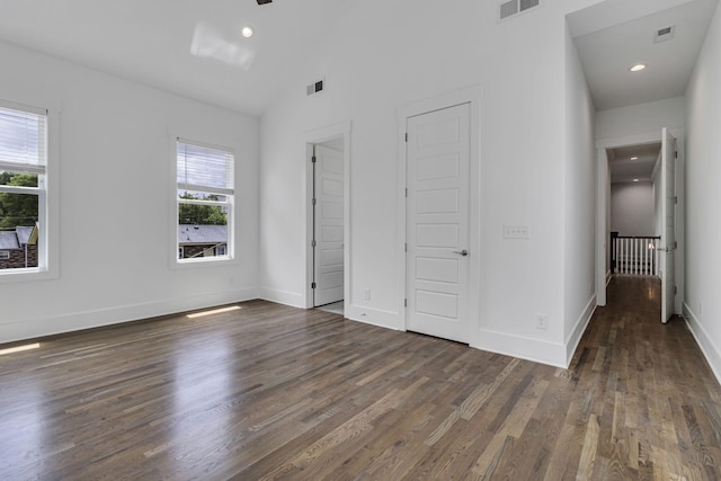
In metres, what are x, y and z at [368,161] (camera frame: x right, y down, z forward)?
(0.10, -0.97, 4.46)

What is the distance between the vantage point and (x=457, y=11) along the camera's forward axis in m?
3.66

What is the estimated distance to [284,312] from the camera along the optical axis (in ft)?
16.7

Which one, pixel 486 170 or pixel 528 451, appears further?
pixel 486 170

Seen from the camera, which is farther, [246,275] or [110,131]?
[246,275]

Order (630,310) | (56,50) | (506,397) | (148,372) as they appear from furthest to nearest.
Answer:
1. (630,310)
2. (56,50)
3. (148,372)
4. (506,397)

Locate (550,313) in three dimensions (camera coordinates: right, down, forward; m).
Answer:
(1.66, 0.64, 3.17)

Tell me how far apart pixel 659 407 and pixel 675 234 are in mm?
3756

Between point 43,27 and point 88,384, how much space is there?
141 inches

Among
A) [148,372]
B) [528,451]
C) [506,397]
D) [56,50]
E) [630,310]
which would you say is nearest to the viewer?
[528,451]

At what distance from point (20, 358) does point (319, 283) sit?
10.9ft

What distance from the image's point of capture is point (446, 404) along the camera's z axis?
2.41m

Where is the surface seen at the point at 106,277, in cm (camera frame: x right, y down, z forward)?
(-310, 45, 442)

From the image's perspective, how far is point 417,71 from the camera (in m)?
4.00

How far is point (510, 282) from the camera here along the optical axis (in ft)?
11.0

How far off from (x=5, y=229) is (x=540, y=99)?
5.42 metres

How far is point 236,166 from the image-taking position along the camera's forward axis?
571 cm

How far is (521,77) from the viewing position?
10.8ft

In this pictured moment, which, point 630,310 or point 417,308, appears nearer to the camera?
point 417,308

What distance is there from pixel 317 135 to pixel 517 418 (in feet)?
13.6

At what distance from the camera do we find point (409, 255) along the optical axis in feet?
13.5

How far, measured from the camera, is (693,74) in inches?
164

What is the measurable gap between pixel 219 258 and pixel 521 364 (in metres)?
4.43
